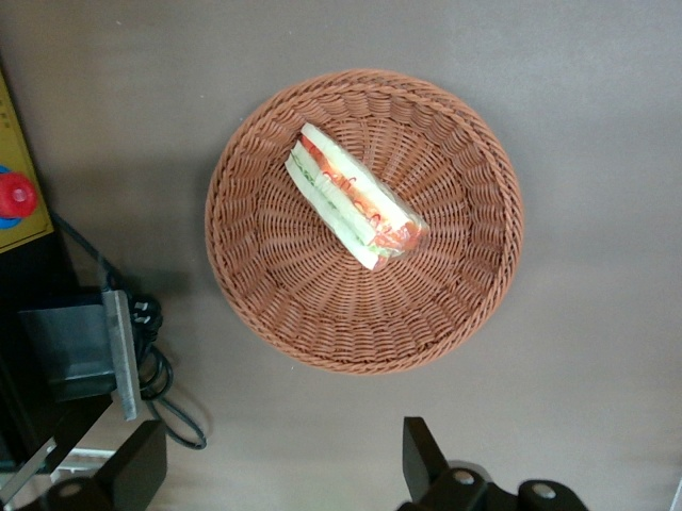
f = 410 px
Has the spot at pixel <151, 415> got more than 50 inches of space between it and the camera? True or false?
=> False.
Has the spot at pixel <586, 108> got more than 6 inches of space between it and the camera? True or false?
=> True.
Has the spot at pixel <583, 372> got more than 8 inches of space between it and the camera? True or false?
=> True.
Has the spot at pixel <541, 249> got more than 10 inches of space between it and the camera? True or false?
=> True.
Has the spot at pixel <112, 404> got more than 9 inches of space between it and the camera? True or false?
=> True.
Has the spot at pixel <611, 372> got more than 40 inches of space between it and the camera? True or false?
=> False.
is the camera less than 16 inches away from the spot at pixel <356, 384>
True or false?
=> False.
